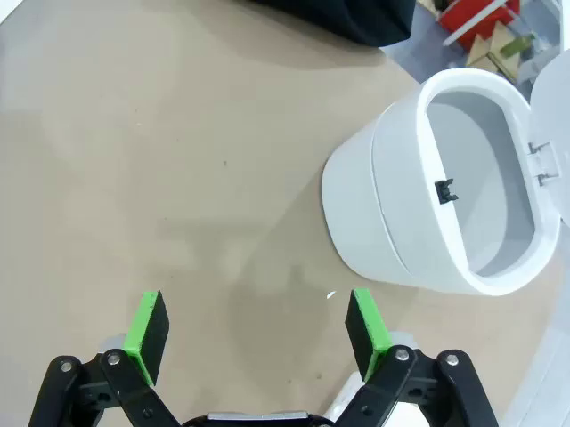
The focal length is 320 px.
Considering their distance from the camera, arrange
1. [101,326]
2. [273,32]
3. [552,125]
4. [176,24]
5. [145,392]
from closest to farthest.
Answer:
[145,392], [552,125], [101,326], [176,24], [273,32]

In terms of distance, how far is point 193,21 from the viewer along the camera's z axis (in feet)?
0.828

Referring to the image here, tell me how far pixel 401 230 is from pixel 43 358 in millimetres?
288

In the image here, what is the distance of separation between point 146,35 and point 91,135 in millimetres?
106

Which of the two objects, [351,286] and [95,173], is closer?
[95,173]

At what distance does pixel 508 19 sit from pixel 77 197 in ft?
6.256

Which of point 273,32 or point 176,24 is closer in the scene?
point 176,24

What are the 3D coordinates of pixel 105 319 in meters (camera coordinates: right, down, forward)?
(-0.139, 0.076, 0.215)

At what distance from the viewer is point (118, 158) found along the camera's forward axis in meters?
0.228

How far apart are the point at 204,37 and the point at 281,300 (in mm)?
239

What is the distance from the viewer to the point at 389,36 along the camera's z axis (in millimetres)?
269

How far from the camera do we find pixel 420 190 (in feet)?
0.476

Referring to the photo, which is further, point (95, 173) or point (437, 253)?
point (95, 173)

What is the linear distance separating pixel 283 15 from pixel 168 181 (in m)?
0.198

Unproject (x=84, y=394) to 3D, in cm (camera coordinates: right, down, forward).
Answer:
(-6.5, 5.6, 7.9)

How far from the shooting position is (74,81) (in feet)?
0.726

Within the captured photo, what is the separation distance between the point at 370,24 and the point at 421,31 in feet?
5.354

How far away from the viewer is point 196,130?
246 mm

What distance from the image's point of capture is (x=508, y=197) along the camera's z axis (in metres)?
0.211

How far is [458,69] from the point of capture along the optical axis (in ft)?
0.510

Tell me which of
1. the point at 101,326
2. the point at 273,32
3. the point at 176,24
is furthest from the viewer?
the point at 273,32

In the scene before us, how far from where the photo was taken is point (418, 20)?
146.7 cm

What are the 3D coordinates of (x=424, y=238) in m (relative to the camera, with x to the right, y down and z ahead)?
(0.071, 0.009, 0.156)
